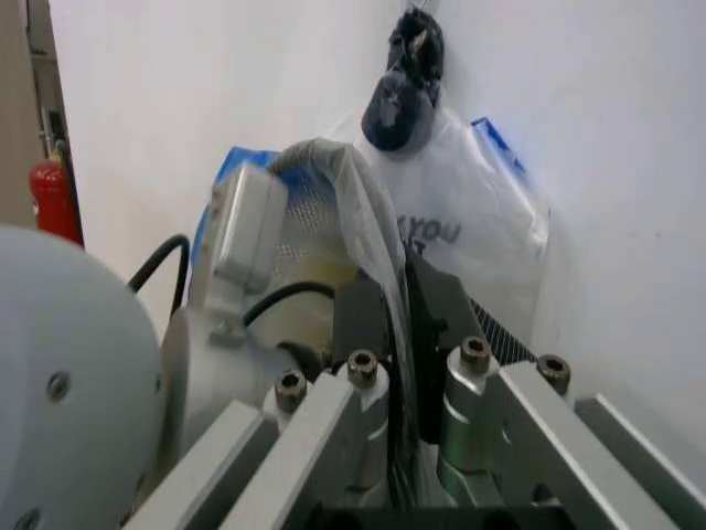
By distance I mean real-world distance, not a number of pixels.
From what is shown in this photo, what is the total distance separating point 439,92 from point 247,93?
284mm

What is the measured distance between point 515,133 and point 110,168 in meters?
0.74

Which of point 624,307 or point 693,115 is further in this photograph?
point 624,307

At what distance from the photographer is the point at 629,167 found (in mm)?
322

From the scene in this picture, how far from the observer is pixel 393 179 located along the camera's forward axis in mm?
393

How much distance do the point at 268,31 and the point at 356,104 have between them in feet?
0.50

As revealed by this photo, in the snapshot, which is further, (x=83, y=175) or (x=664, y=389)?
(x=83, y=175)

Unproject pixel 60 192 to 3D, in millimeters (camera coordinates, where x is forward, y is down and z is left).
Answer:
(813, -125, 666)

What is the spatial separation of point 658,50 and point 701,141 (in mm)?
68

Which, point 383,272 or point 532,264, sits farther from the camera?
point 532,264

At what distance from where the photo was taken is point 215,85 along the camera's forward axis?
0.54 metres

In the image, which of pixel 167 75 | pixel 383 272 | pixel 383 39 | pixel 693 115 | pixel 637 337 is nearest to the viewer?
pixel 383 272

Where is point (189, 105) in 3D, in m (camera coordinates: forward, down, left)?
(0.577, -0.194, 0.260)

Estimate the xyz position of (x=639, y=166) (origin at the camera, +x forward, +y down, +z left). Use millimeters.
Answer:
(318, -67, -261)

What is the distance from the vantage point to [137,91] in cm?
63.4

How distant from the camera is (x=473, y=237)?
37.5 centimetres

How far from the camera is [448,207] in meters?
0.38

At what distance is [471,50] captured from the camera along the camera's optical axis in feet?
1.20

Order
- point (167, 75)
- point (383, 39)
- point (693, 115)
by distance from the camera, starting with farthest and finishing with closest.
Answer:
point (167, 75) → point (383, 39) → point (693, 115)

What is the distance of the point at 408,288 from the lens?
0.11 metres

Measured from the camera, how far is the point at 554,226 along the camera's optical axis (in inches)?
14.16

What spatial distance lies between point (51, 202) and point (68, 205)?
0.109 ft

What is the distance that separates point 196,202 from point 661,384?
646 mm
